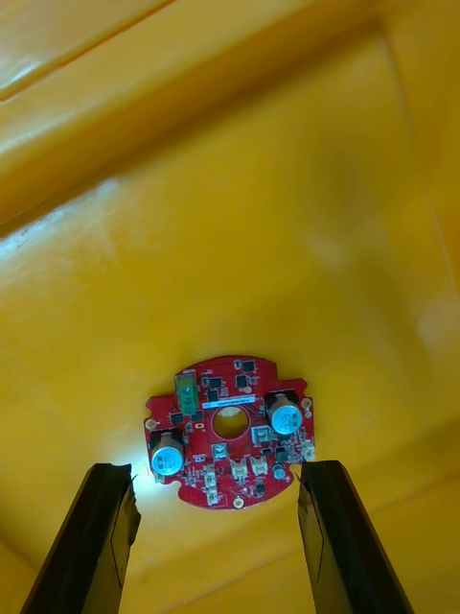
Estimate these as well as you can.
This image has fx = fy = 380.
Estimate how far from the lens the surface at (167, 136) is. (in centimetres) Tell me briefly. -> Roughly 15.8cm from the viewpoint.
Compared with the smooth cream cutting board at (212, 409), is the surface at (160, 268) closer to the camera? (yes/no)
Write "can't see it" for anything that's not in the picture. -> can't see it
